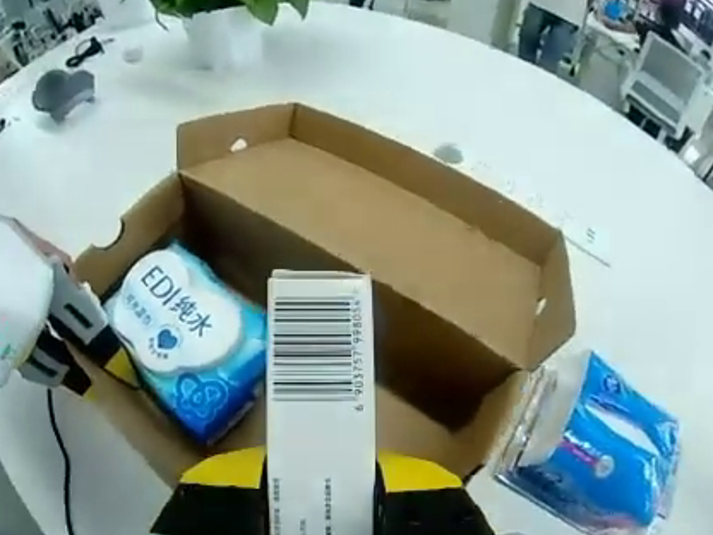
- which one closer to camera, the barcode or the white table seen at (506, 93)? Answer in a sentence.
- Between the barcode and the white table, the one closer to the camera is the barcode.
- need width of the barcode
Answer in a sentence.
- The breadth of the barcode is about 2.3 cm.
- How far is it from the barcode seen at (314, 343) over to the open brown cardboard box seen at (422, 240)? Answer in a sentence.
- Between the barcode and the open brown cardboard box, the distance is 18.3 cm.
